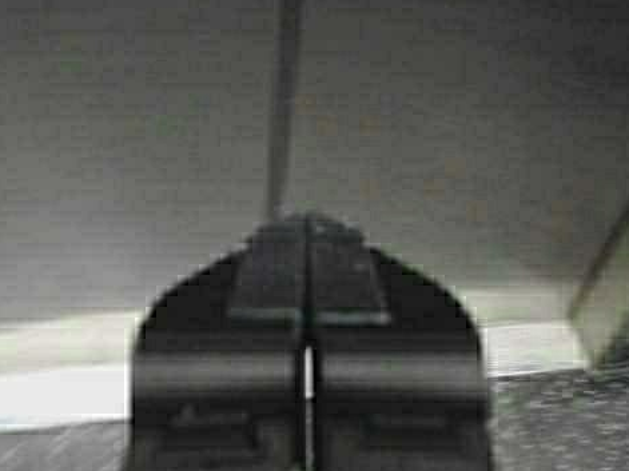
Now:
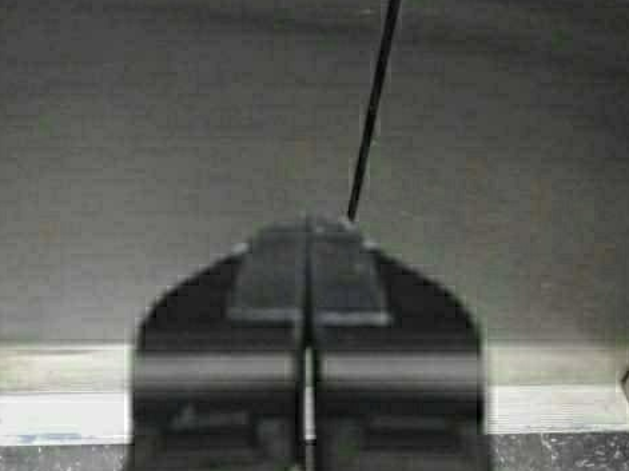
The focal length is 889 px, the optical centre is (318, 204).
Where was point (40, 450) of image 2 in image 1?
out of view
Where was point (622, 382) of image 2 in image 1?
[569, 318]
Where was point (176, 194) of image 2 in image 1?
[91, 165]
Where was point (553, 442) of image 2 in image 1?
[502, 385]
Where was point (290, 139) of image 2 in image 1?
[208, 100]
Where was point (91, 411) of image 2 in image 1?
[26, 392]
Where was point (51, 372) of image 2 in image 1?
out of view
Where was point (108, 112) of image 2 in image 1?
[6, 84]
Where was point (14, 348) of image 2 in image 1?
out of view
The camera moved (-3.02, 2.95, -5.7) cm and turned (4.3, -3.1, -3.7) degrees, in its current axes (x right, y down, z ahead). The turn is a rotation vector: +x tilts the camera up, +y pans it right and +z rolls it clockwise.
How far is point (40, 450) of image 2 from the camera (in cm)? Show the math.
Match in image 1: out of view, so can't triangulate
Depth by eye ≈ 125.3 cm
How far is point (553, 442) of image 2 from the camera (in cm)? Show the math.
Match in image 1: (502, 385)
Lens distortion: small
Corrected for the turn = (502, 385) rotated by (-4.3, 3.1, 3.7) degrees = (542, 472)
Disparity in y = 472 − 442 = 30 px
Pixels from centre = 472 − 204 = 268 px
Depth = (focal length × move down − pixels from centre × move ahead) ÷ disparity = (889 × 2.95 − 268 × (-5.7)) ÷ 30 = (2622.55 − (-1527.6)) ÷ 30 = 4150.15 ÷ 30 = 138.3 cm
